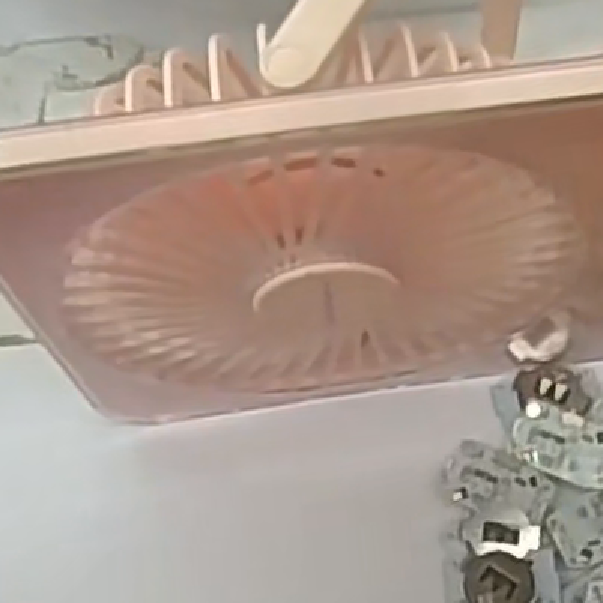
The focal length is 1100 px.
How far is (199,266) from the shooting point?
0.846 ft

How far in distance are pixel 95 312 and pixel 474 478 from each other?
0.367 ft

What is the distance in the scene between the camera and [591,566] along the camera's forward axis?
28.6cm

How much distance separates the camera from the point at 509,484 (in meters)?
0.298

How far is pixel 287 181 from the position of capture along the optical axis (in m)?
0.247

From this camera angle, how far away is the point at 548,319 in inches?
12.41

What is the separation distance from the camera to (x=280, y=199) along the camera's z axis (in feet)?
0.815

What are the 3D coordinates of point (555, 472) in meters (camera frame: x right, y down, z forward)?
(0.070, 0.047, 0.297)

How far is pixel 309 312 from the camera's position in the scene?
0.258 meters

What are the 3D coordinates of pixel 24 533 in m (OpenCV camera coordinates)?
(-0.080, 0.068, 0.332)

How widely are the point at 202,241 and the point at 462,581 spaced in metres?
0.116

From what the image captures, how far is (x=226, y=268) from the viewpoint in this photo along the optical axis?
0.848ft

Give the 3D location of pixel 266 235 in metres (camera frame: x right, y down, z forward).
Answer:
(-0.008, -0.015, 0.253)

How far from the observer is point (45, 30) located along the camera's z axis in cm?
38.1
